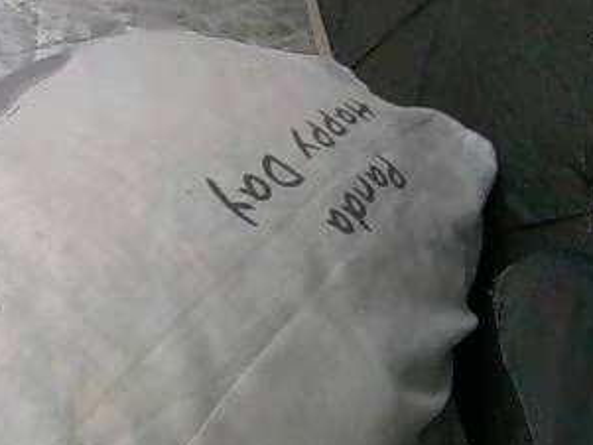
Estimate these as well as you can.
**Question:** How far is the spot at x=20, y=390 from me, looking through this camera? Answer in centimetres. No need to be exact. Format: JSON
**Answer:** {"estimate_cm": 26}

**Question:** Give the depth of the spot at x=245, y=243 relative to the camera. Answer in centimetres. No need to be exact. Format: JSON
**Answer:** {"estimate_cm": 34}

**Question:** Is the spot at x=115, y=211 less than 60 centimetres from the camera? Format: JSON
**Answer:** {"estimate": true}

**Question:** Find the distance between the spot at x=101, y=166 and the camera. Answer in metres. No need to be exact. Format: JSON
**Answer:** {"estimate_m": 0.35}

